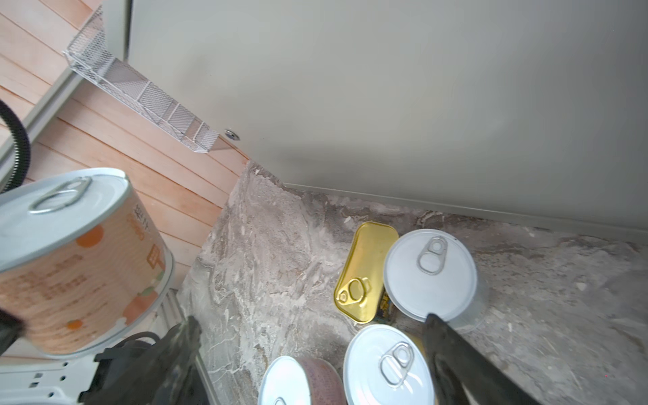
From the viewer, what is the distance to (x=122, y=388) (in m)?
0.060

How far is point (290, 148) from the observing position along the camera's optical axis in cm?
31.3

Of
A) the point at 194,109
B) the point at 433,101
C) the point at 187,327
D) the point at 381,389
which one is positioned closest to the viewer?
the point at 187,327

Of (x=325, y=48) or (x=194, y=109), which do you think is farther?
(x=194, y=109)

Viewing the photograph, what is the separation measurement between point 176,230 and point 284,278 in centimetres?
48.2

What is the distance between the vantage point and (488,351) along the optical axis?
193 millimetres

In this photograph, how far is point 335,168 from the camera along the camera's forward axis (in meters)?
0.303

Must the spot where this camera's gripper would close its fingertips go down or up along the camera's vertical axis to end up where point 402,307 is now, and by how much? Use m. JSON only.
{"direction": "down", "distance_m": 0.038}

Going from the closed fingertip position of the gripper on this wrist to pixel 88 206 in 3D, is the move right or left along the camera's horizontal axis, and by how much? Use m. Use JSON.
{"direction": "left", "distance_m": 0.103}

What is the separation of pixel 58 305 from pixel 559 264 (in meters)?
0.330

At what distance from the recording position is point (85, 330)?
0.106 metres

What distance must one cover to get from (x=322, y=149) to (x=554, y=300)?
0.241 meters

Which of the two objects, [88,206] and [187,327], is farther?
[88,206]

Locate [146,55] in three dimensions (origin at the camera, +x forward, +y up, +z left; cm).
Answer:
(26.3, 15.6, 18.8)

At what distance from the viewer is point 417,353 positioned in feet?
0.576

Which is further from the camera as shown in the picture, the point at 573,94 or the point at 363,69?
the point at 363,69

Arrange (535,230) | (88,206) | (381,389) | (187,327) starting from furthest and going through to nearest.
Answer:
(535,230)
(381,389)
(88,206)
(187,327)

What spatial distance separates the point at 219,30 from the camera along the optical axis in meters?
0.172

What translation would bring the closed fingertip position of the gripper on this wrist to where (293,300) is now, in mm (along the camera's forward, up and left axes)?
(264, -101, 22)

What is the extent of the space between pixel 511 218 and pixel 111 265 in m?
0.305

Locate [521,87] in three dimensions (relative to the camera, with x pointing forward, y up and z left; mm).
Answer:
(111, 51, -105)

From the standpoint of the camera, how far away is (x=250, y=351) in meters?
0.369

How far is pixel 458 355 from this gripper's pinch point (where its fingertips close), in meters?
0.054

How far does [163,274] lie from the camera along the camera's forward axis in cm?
13.8

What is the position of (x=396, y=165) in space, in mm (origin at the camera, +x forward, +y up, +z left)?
(226, 31, -89)

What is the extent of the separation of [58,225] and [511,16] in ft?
0.675

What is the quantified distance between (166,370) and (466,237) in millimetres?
273
